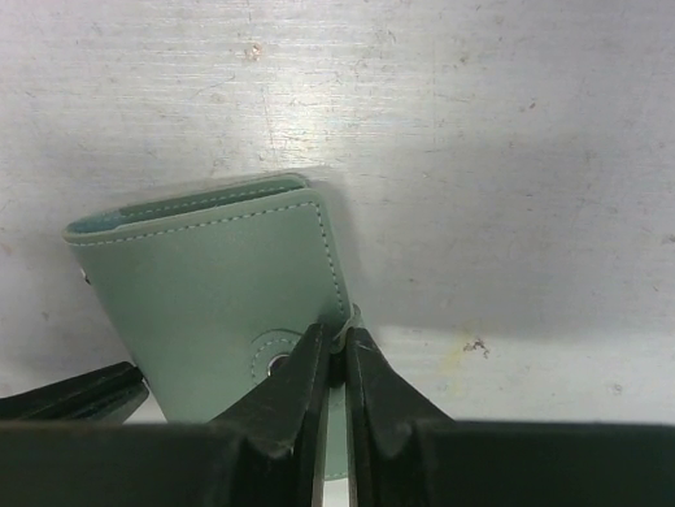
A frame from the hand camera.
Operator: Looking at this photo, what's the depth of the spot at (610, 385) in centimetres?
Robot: 15.6 cm
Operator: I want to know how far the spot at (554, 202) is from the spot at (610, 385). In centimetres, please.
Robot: 6.7 cm
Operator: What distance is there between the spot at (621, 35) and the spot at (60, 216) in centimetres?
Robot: 15.9 cm
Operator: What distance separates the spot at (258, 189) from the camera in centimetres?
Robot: 14.1 cm
